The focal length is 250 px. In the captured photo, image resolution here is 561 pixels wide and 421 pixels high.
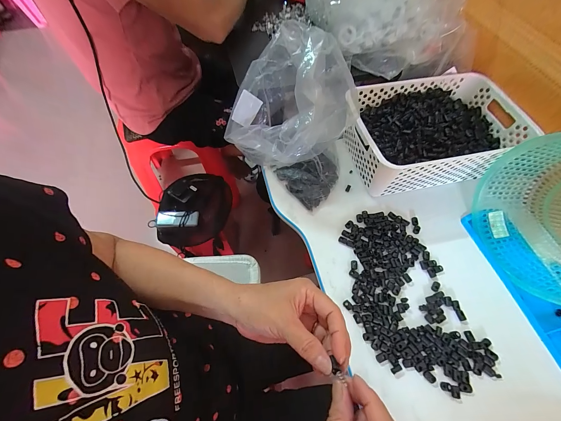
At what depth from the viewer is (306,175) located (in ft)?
1.630

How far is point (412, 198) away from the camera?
50.9 cm

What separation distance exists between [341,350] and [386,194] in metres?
0.357

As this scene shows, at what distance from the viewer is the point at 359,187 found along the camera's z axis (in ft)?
1.698

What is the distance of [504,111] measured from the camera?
0.535m

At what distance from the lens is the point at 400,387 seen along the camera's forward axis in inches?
13.93

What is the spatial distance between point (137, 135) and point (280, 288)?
783mm

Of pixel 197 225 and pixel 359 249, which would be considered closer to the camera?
pixel 359 249

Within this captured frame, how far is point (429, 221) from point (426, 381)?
0.875 feet

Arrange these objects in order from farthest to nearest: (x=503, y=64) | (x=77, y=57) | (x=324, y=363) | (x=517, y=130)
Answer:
(x=77, y=57) > (x=503, y=64) > (x=517, y=130) > (x=324, y=363)

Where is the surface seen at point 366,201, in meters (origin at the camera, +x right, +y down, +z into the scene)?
(0.170, -0.017, 0.501)

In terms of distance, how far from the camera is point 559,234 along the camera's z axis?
0.450 meters

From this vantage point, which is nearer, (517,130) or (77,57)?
(517,130)

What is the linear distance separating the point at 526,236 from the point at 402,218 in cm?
24.0

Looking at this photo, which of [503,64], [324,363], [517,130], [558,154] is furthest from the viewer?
[503,64]

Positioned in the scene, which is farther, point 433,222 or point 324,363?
point 433,222

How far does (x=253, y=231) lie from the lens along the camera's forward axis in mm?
1201

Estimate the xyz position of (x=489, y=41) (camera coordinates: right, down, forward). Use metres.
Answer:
(0.441, -0.357, 0.536)

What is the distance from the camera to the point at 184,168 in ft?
4.529

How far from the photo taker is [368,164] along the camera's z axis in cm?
48.0

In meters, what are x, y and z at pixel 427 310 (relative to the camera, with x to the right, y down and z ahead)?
(0.233, 0.158, 0.402)

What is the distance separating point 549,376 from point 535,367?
19 mm

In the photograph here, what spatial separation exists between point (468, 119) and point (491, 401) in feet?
1.654
